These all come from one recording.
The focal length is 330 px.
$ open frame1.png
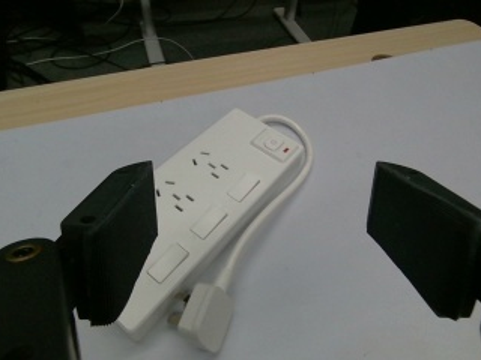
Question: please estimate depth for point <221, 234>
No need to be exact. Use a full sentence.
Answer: Point <221, 234> appears at a camera distance of 25 centimeters.

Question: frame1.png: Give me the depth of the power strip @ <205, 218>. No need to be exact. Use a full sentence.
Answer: Measured from the camera, the power strip @ <205, 218> is 26 centimeters away.

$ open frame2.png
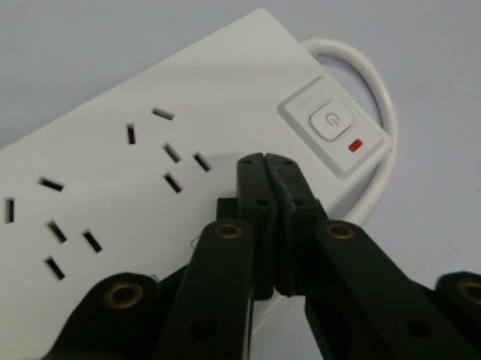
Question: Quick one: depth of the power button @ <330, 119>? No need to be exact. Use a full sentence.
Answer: The depth of the power button @ <330, 119> is 13 centimeters.

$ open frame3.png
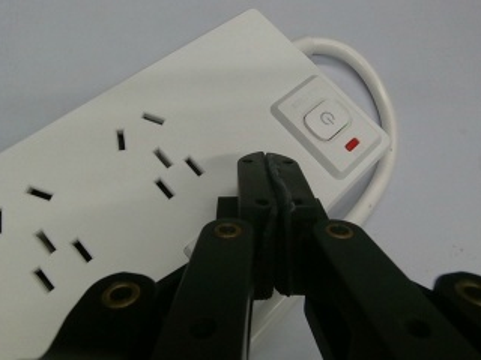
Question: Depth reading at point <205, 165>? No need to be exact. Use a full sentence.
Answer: Seen from the camera, point <205, 165> lies at a depth of 11 centimeters.

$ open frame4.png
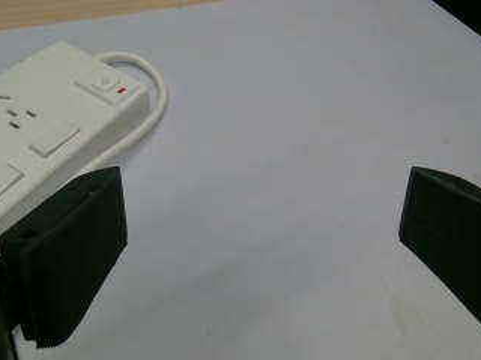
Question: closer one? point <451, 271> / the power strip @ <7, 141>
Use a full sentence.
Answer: Between the power strip @ <7, 141> and point <451, 271>, the nearer to the camera turns out to be point <451, 271>.

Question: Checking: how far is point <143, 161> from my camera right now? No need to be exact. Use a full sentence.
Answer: From the viewpoint of this photo, point <143, 161> is 24 centimeters away.

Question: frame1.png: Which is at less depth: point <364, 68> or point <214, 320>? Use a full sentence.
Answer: Of point <214, 320> and point <364, 68>, the one nearer the lens is point <214, 320>.

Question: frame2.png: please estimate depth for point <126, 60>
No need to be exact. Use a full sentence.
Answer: The estimated depth of point <126, 60> from the camera is 15 centimeters.

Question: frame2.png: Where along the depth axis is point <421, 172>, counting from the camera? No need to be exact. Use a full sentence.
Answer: In camera coordinates, point <421, 172> has a depth of 16 centimeters.

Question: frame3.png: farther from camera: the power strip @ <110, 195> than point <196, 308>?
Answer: Yes

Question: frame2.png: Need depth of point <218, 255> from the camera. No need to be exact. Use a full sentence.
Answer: Looking through the camera, point <218, 255> is about 7 centimeters away.

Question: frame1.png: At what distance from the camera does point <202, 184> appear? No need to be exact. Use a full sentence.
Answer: Looking through the camera, point <202, 184> is about 28 centimeters away.

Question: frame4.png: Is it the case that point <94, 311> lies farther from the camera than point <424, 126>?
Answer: No

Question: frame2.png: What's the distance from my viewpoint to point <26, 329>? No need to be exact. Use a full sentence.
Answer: The z-distance from the camera to point <26, 329> is 9 centimeters.

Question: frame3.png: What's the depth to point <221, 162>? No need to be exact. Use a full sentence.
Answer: Seen from the camera, point <221, 162> lies at a depth of 12 centimeters.

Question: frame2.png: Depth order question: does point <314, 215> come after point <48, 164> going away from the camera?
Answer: No

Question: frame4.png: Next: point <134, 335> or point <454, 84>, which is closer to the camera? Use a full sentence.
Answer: When point <134, 335> and point <454, 84> are compared by distance to the camera, the closer is point <134, 335>.

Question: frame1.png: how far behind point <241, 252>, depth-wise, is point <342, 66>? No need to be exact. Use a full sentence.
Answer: Relative to point <241, 252>, point <342, 66> is further back by 19 centimeters.

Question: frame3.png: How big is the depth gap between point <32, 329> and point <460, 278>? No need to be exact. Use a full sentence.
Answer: The extra depth of point <32, 329> over point <460, 278> is 3 centimeters.

